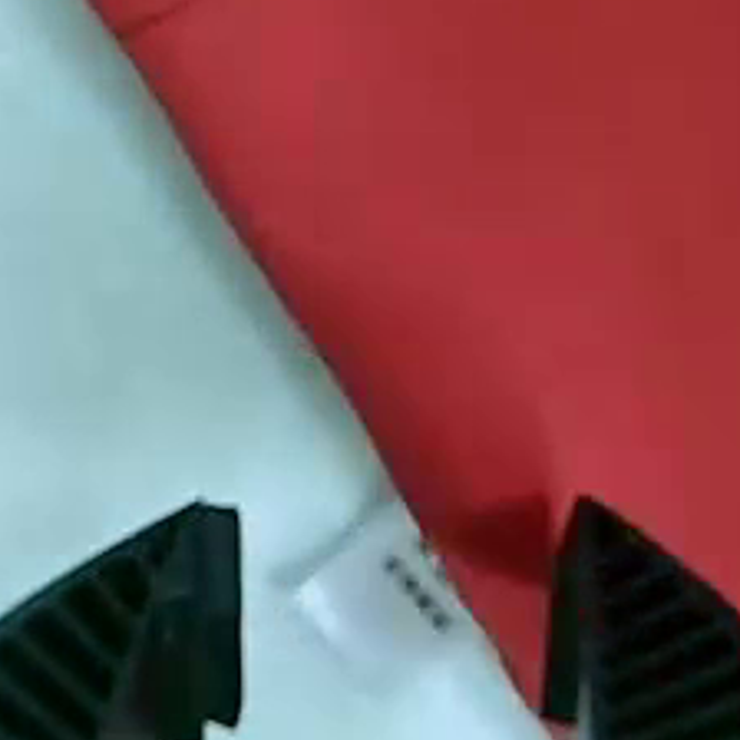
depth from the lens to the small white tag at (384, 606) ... 5.5 in.
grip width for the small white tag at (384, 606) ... 0.5 in.
